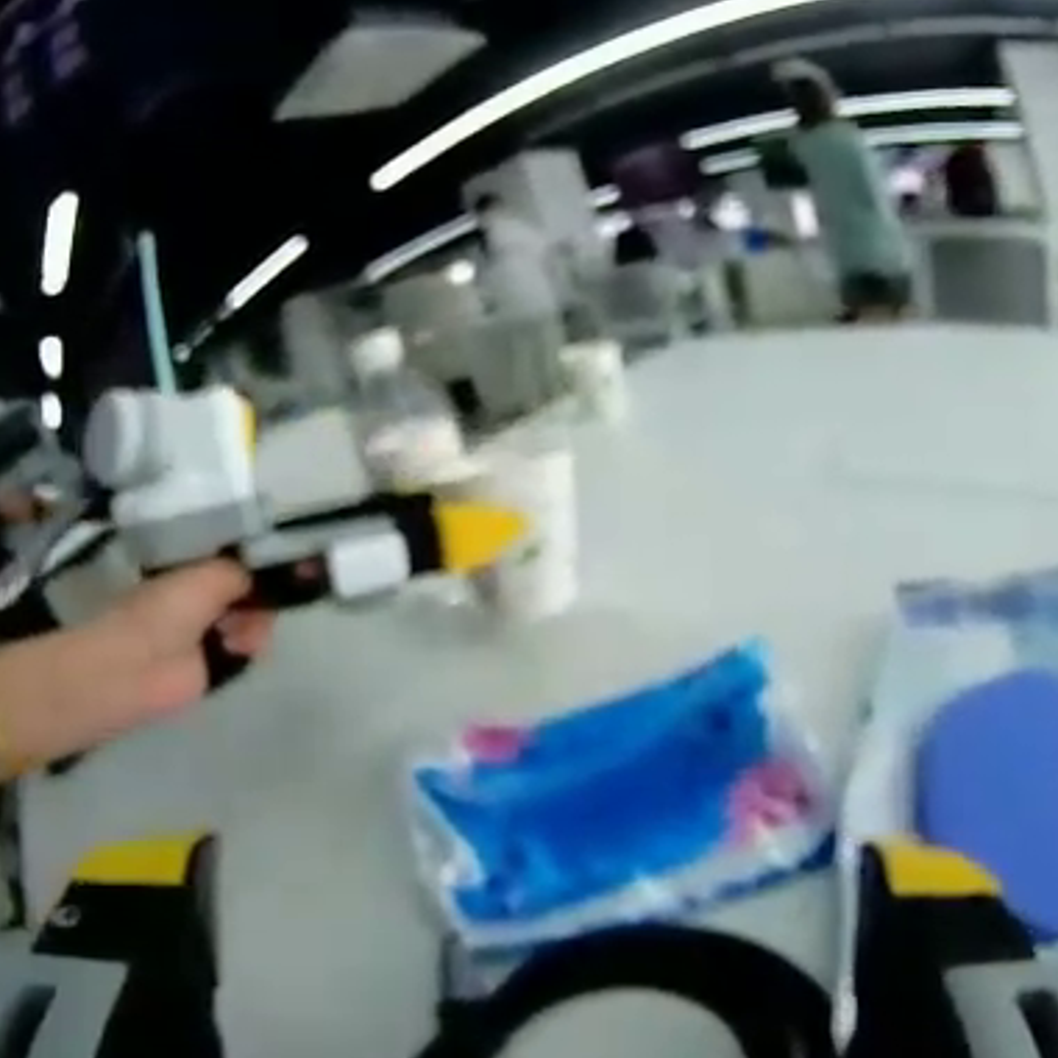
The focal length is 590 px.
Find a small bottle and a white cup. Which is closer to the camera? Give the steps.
Small bottle: pixel (405, 421), depth ≈ 33.1 cm
White cup: pixel (535, 580), depth ≈ 30.1 cm
Comparison: 30.1 < 33.1
Closer to the camera: white cup
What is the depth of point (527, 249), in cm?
298.2
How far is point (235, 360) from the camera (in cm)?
447.3
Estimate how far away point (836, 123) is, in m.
1.552
